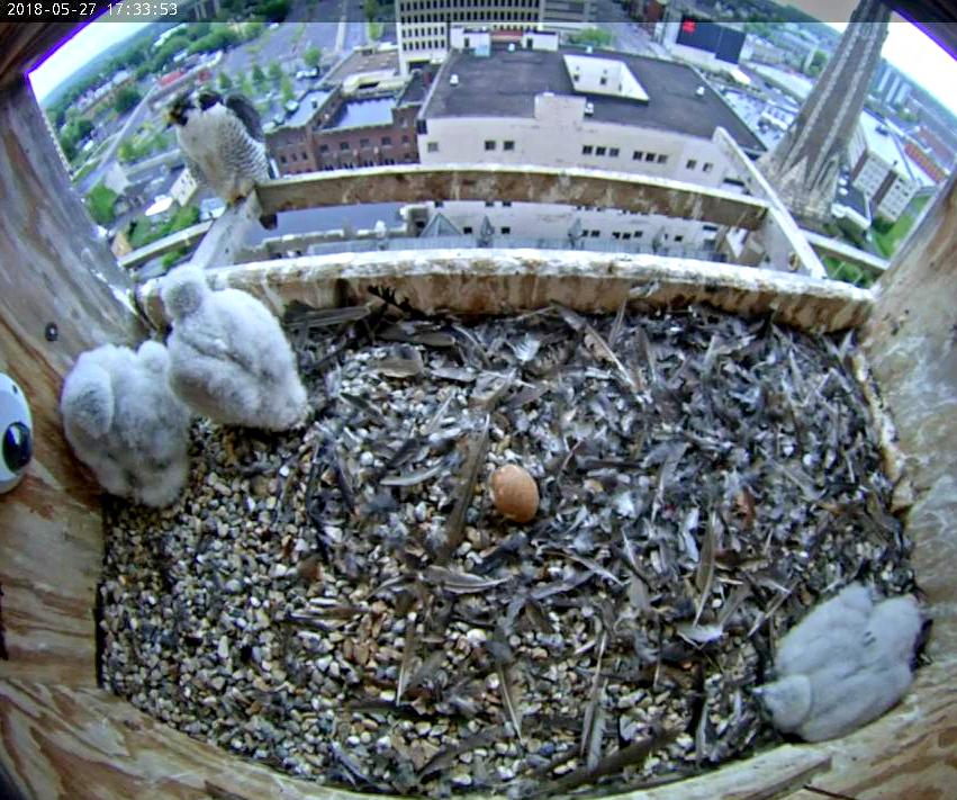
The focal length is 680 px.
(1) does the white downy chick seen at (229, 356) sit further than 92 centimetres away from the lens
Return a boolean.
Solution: false
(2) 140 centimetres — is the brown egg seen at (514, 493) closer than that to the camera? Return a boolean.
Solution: true
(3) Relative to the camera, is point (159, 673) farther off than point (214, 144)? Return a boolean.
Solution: false
